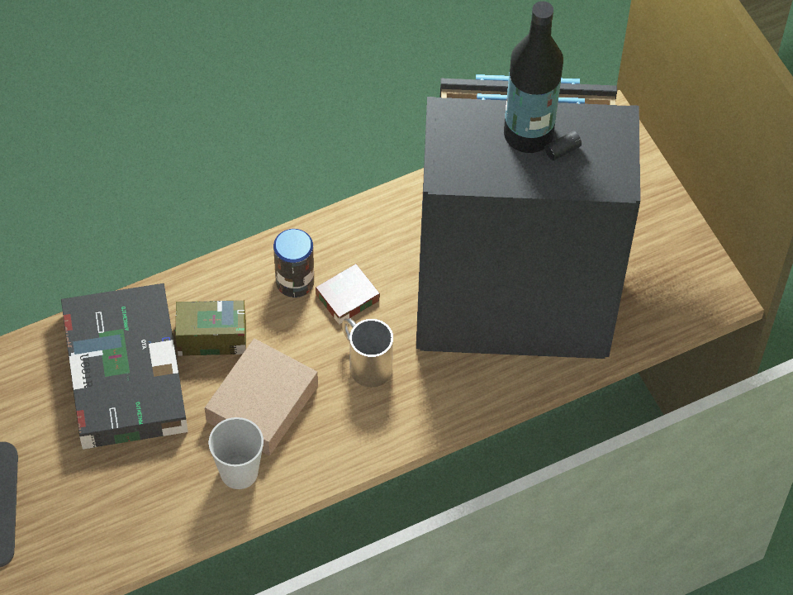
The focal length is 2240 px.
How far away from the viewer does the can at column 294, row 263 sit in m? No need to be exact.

3.7 m

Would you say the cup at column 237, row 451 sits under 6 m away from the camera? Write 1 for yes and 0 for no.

1

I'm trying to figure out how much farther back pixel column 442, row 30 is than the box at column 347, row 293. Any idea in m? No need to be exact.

1.2 m

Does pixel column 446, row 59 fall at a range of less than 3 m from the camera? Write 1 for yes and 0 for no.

0

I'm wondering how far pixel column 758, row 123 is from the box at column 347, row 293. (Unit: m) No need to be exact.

0.7 m

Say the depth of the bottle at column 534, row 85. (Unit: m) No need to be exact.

3.2 m

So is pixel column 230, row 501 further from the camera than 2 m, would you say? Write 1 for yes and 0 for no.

1

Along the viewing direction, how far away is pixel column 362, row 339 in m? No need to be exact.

3.7 m

